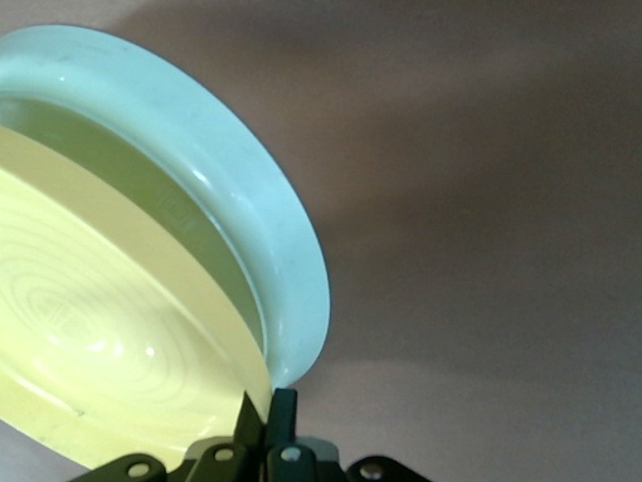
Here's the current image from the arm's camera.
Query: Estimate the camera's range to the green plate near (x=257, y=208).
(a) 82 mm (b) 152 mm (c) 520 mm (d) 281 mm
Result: b
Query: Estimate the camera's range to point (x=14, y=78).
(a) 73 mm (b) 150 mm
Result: b
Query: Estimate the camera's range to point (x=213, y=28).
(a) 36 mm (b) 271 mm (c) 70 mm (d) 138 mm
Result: d
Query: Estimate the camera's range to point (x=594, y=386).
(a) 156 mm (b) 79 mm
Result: a
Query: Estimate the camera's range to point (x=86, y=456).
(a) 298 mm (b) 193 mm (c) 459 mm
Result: b
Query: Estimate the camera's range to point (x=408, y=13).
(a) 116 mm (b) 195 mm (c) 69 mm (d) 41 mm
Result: a
